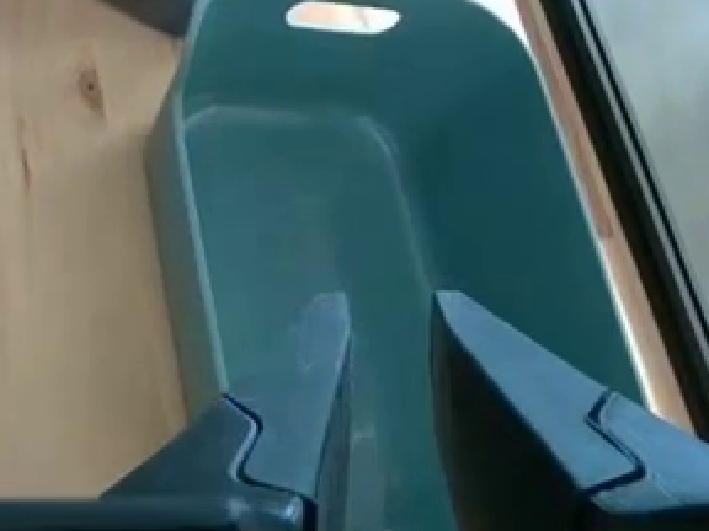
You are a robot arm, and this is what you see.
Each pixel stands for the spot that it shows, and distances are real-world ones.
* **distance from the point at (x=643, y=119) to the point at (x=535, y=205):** 201.8 cm.
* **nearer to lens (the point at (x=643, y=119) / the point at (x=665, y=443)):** The point at (x=665, y=443).
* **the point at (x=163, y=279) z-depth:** 28.1 cm.
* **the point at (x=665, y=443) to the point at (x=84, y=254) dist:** 23.2 cm.
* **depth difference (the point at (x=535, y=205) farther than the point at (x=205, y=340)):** 7.1 cm.
